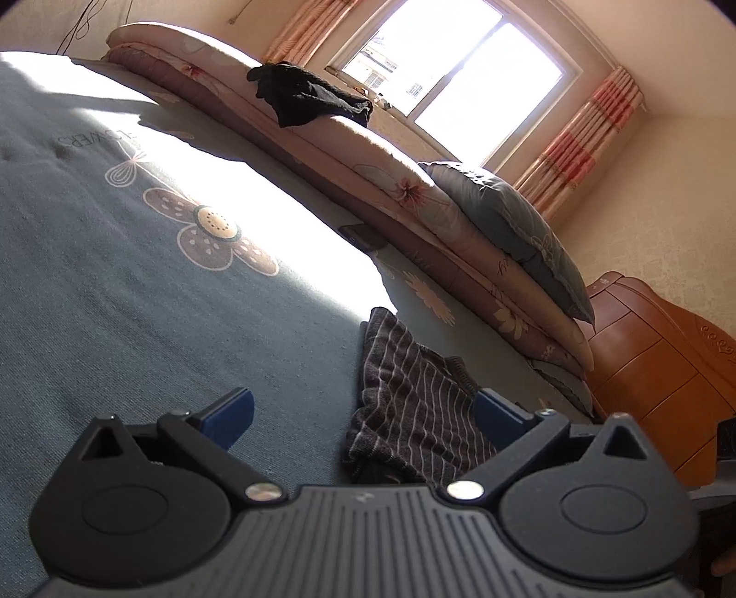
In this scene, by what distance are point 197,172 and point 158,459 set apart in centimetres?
44.3

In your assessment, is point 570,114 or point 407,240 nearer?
point 407,240

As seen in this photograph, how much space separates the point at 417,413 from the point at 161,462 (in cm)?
28.0

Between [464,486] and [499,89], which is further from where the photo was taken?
[499,89]

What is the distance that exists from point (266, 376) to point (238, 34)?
247.6 centimetres

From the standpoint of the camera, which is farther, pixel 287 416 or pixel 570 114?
pixel 570 114

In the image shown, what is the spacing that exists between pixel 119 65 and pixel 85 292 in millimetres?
948

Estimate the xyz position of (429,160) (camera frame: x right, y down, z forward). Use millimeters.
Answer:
(459, -1050, 2218)

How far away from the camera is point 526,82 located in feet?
6.441

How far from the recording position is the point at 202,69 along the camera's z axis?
2.120 feet

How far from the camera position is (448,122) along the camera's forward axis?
2.204 meters

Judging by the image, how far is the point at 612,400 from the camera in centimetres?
102.3

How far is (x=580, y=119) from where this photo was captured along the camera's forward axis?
1.849 metres

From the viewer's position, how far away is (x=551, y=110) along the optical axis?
195.5 cm

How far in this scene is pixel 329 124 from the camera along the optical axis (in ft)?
2.396

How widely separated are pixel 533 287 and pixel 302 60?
203.3cm

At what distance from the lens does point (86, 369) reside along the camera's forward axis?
5.57 inches

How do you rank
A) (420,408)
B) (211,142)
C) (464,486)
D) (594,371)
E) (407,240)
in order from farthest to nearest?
(594,371) → (407,240) → (211,142) → (420,408) → (464,486)

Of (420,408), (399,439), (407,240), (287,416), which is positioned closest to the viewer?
(287,416)

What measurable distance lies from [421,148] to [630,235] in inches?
60.17

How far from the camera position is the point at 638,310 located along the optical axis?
3.973 ft

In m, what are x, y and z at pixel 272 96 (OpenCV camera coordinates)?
(-0.201, -0.469, 0.627)

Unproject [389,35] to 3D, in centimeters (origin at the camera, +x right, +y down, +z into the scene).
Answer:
(18.7, -202.1, 191.3)
